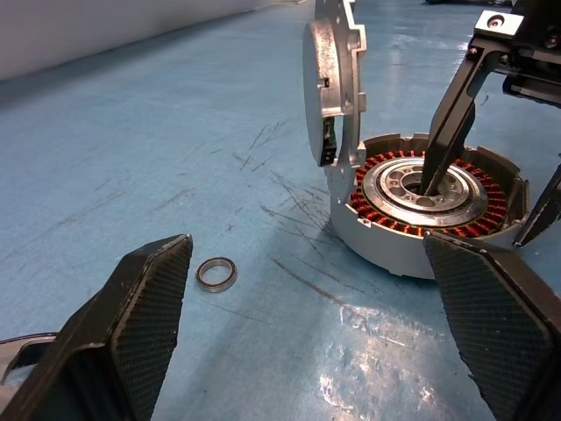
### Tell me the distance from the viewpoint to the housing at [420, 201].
16.7 cm.

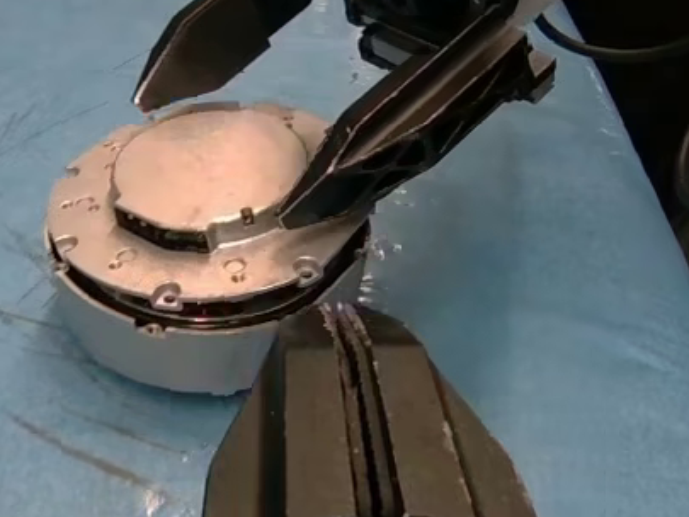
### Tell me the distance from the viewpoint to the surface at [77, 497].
15.6 cm.

